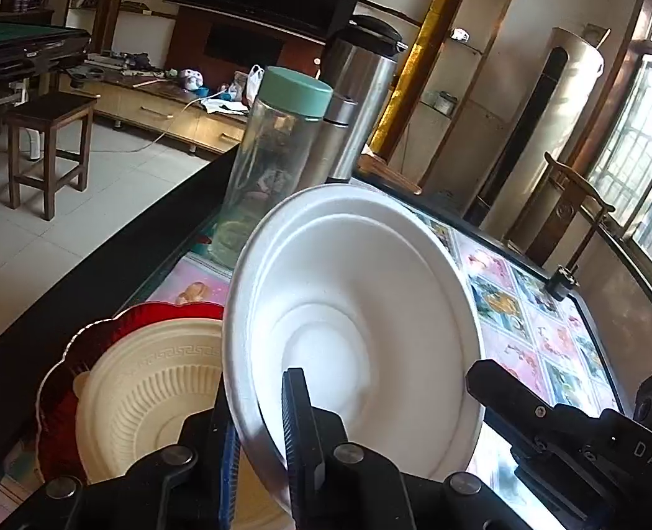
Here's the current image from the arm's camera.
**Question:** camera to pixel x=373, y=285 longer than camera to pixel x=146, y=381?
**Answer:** no

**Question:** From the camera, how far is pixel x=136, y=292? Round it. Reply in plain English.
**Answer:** 31 centimeters.

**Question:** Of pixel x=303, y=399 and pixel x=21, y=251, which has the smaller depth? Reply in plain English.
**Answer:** That's pixel x=303, y=399.

